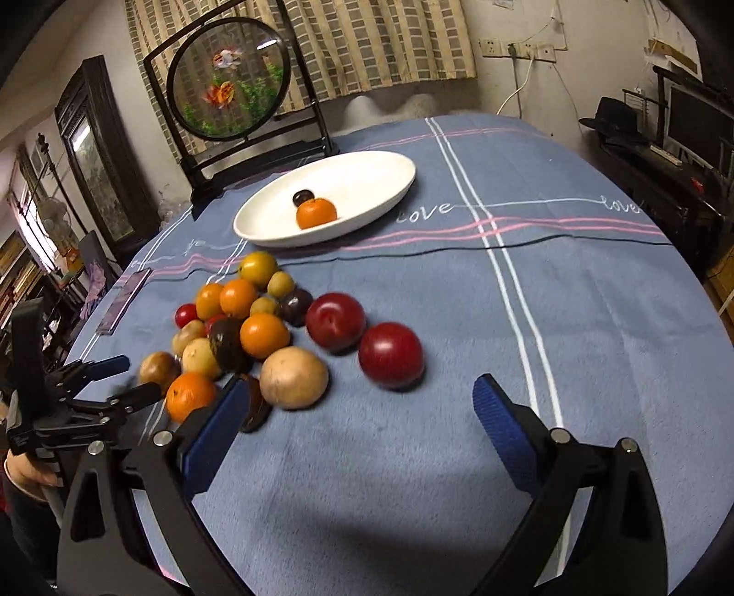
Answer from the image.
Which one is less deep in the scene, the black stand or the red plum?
red plum
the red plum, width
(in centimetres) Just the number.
3.7
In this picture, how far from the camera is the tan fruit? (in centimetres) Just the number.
16.1
